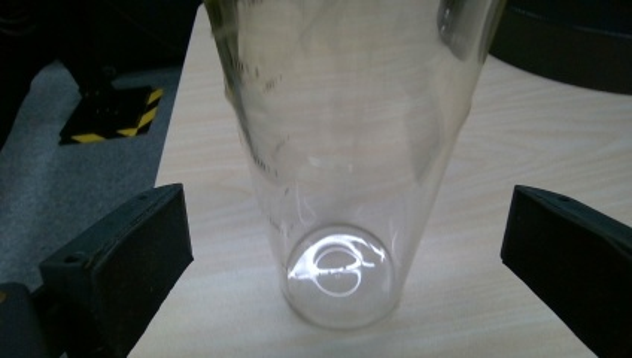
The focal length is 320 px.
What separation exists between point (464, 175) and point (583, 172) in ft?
0.23

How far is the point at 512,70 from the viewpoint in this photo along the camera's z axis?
0.28m

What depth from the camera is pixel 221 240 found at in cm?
17.2

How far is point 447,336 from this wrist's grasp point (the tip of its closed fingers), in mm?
76

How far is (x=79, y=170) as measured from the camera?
1164 millimetres

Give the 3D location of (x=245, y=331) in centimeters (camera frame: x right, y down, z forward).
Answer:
(-3.1, 6.6, 13.9)

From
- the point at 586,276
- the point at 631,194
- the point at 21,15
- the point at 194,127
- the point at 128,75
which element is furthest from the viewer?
the point at 128,75

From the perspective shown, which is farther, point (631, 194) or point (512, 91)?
point (512, 91)

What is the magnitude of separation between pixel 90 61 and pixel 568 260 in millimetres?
1619

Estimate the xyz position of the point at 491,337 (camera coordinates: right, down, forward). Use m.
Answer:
(0.072, 0.065, 0.132)

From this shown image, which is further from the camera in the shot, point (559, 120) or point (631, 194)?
point (559, 120)

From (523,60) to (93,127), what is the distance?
1.53 meters

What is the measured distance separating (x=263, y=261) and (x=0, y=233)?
126.4 cm

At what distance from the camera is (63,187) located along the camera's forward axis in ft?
3.65

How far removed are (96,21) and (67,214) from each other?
0.94 metres

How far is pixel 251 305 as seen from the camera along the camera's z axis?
147mm

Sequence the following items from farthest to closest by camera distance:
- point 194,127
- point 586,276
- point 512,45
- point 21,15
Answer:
1. point 21,15
2. point 512,45
3. point 194,127
4. point 586,276

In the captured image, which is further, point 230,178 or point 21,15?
point 21,15

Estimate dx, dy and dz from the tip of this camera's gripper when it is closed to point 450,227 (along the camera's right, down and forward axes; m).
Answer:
(0.061, 0.018, 0.056)

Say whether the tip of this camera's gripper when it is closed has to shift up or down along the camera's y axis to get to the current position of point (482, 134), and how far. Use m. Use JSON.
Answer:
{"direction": "up", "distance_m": 0.038}

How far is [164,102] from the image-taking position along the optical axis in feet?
4.74

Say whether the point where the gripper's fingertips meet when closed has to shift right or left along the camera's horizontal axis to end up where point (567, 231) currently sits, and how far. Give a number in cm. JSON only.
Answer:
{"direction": "right", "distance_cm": 4.6}

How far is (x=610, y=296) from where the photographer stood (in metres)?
0.06

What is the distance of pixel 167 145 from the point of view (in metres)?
0.23

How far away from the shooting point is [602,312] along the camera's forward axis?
0.211 feet

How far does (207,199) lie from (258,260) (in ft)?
0.18

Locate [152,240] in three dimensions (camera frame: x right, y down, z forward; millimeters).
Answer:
(-37, 14, 73)
